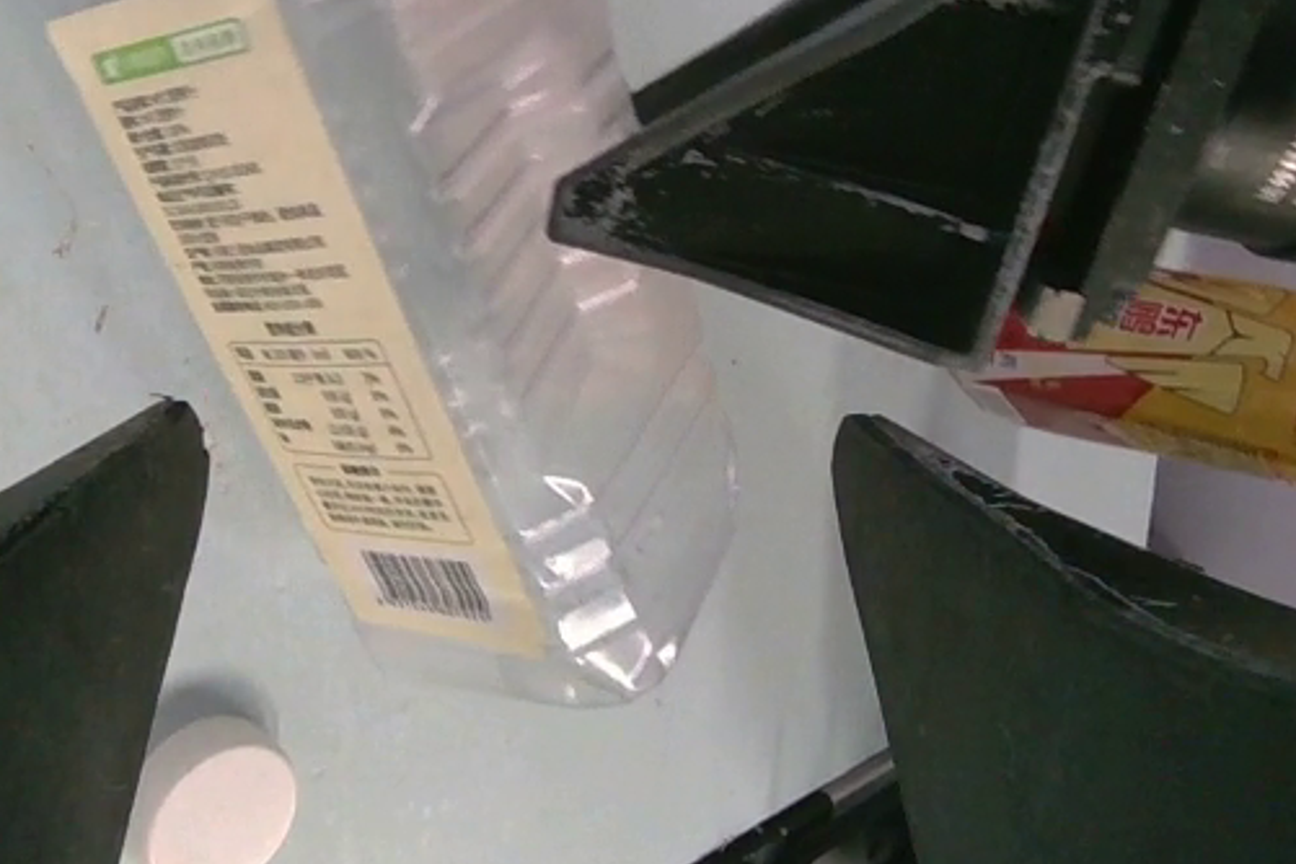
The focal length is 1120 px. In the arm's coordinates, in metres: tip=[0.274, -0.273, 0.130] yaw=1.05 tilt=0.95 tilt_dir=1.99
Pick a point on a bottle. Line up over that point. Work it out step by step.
Bottle: pixel (332, 21)
Spot straight below the gripper: (309, 371)
Error right in the picture ~ -0.004 m
Error up in the picture ~ 0.057 m
Picture right, in the arm's axes = (cos(yaw), sin(yaw)) = (cos(1.05), sin(1.05)) = (0.498, 0.867)
Picture up, in the arm's axes = (-sin(yaw), cos(yaw)) = (-0.867, 0.498)
Move = error right * picture right + error up * picture up = -0.004 * (0.498, 0.867) + 0.057 * (-0.867, 0.498) = (-0.051, 0.025) m
Goal = tip + move = (0.274, -0.273) + (-0.051, 0.025) = (0.223, -0.248) m
Distance to move = sqrt((-0.051)**2 + 0.025**2) = 0.057 m
Lined up before the move (within 0.02 m)? 0.057 >= 0.02, so no
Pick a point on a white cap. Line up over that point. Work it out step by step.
White cap: pixel (218, 785)
Spot straight below the gripper: (309, 371)
Error right in the picture ~ 0.004 m
Error up in the picture ~ -0.108 m
Picture right, in the arm's axes = (cos(yaw), sin(yaw)) = (cos(1.05), sin(1.05)) = (0.498, 0.867)
Picture up, in the arm's axes = (-sin(yaw), cos(yaw)) = (-0.867, 0.498)
Move = error right * picture right + error up * picture up = 0.004 * (0.498, 0.867) + (-0.108) * (-0.867, 0.498) = (0.096, -0.050) m
Goal = tip + move = (0.274, -0.273) + (0.096, -0.050) = (0.370, -0.323) m
Distance to move = sqrt(0.096**2 + (-0.050)**2) = 0.108 m
Lined up before the move (within 0.02 m)? 0.108 >= 0.02, so no
